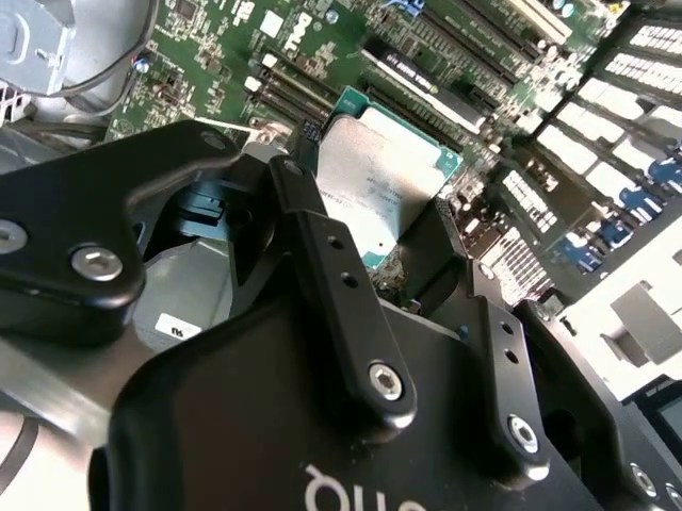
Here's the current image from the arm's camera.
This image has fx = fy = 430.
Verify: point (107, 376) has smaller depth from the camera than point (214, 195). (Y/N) Y
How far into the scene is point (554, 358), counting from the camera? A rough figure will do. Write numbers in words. eleven centimetres
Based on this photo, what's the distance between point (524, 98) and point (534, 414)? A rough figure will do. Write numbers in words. thirty centimetres
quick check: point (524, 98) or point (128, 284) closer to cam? point (128, 284)
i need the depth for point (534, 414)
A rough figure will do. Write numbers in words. eight centimetres
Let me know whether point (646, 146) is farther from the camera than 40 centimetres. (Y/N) N
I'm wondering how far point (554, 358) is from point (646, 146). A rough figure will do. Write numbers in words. nineteen centimetres
